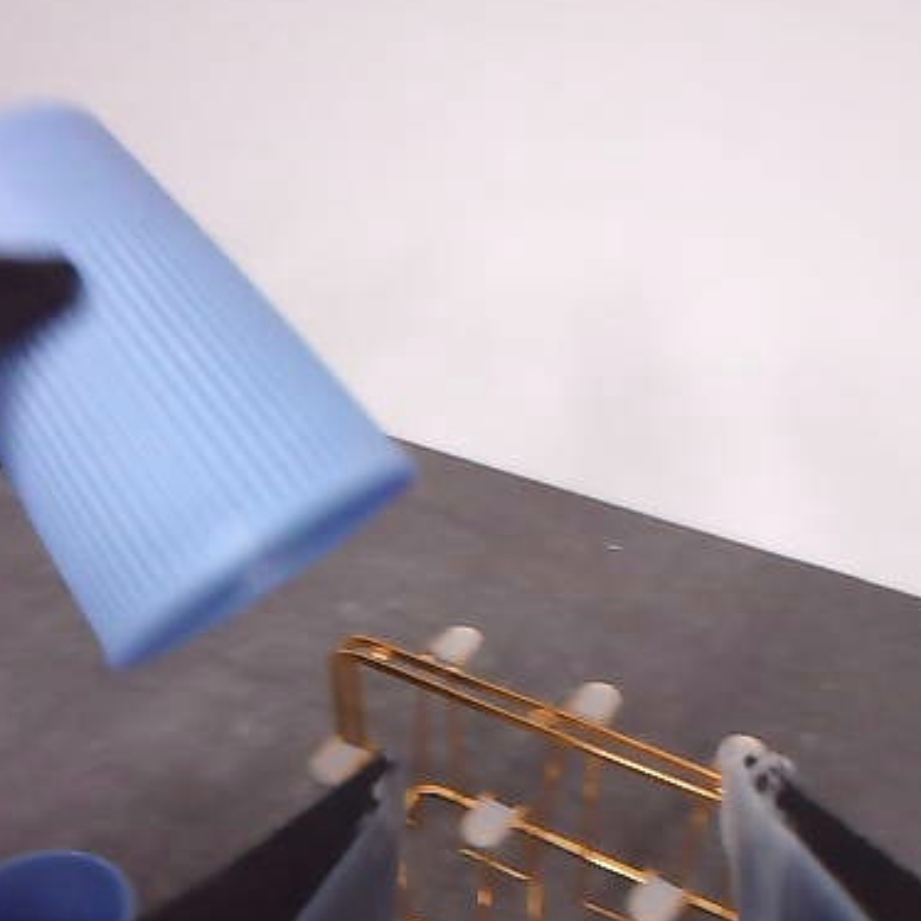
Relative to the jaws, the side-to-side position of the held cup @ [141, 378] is 0.088 metres left.
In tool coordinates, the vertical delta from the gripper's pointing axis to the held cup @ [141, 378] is 0.028 metres up.
